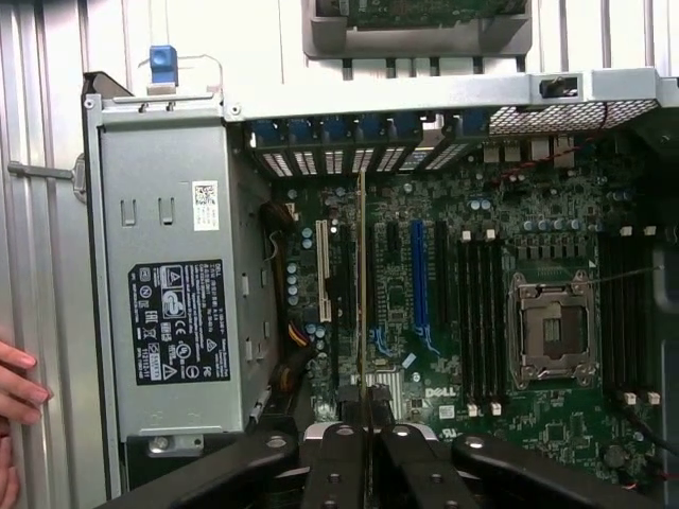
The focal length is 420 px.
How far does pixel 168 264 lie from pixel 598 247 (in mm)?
349

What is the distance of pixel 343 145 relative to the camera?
25.9 centimetres

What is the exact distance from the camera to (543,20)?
380 millimetres

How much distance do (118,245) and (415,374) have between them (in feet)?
0.845

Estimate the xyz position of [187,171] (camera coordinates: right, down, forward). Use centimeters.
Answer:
(-7.8, -4.6, 21.6)

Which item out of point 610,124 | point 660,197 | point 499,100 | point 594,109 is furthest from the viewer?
point 660,197

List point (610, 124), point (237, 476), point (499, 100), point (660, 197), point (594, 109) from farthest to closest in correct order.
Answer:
point (660, 197), point (610, 124), point (594, 109), point (499, 100), point (237, 476)

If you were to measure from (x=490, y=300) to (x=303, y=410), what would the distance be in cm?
18.4

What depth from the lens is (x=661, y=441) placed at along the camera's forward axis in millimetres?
328

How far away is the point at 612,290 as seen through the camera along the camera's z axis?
1.186ft

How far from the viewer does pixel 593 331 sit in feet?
1.190

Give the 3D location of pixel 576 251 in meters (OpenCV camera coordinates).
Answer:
(0.205, -0.007, 0.358)

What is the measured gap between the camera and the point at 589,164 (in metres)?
0.362

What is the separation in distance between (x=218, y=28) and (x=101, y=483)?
43.4 cm

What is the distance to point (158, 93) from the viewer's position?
0.219 m

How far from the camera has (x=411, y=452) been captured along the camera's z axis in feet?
0.310

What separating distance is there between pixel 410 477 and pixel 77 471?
1.390 ft

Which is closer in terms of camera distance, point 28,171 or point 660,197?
point 660,197

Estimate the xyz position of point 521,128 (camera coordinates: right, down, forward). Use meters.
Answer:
(0.138, -0.099, 0.313)

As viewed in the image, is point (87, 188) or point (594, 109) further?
point (594, 109)

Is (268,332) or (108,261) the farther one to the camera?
(268,332)

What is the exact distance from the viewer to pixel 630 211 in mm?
362

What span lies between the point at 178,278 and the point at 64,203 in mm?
239
